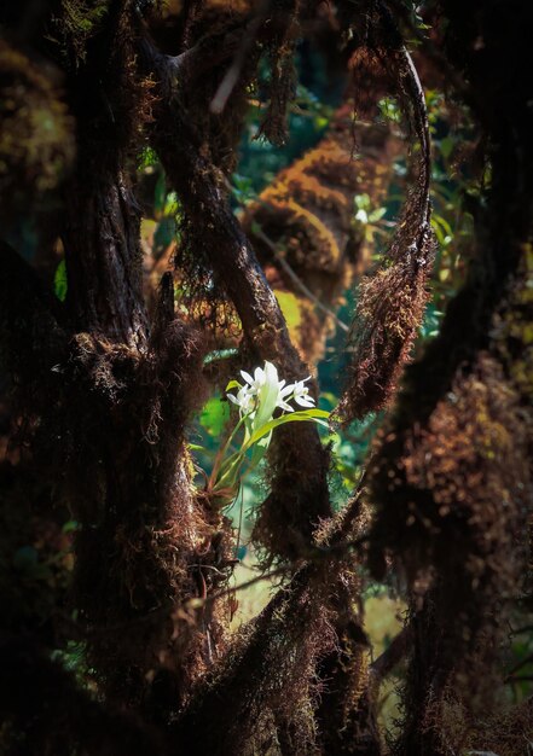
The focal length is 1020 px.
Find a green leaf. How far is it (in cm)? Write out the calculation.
Location: (289, 419)
Edge pixels: (250, 436), (328, 412)
Size in pixels = sqrt((328 - 250)**2 + (436 - 412)**2) = 82 px
Actual size ~ 9.4 cm
Distance from the camera = focal length * actual size / size in pixels = 1020 * 9.4 / 82 = 116.9 cm
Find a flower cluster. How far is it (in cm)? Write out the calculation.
Location: (268, 389)
Edge pixels: (227, 394), (308, 393)
Size in pixels = sqrt((308 - 227)**2 + (394 - 393)**2) = 81 px
Actual size ~ 9.4 cm
Distance from the camera = focal length * actual size / size in pixels = 1020 * 9.4 / 81 = 118.4 cm
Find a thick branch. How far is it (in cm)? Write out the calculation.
Location: (253, 314)
Edge pixels: (148, 50), (307, 542)
Size in pixels = sqrt((307 - 148)**2 + (542 - 50)**2) = 517 px
Actual size ~ 63.6 cm
Distance from the camera = focal length * actual size / size in pixels = 1020 * 63.6 / 517 = 125.5 cm
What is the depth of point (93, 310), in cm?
114.0
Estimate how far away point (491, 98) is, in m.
0.887
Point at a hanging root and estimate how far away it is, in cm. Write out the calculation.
Location: (403, 253)
Edge pixels: (377, 408), (388, 21)
Size in pixels = sqrt((388 - 377)**2 + (408 - 21)**2) = 387 px
Actual size ~ 45.4 cm
Distance from the camera = focal length * actual size / size in pixels = 1020 * 45.4 / 387 = 119.7 cm
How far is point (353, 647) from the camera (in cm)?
126.2
